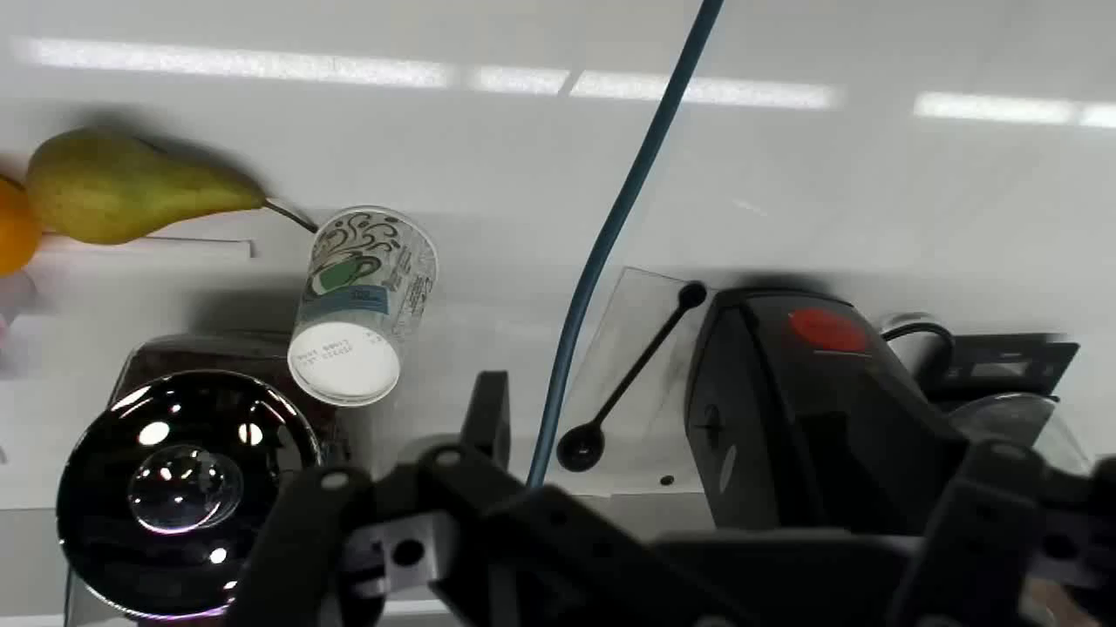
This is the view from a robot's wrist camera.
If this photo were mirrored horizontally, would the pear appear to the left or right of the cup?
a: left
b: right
b
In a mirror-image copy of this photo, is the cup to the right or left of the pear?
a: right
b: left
b
